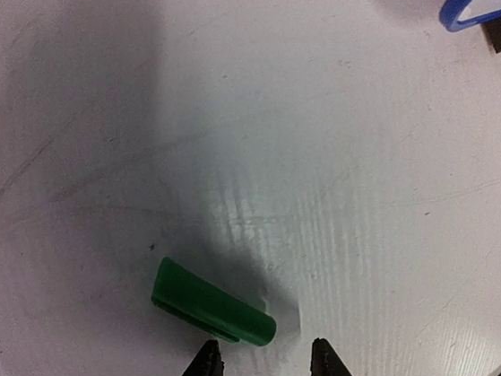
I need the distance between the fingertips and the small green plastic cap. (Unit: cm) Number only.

2.9

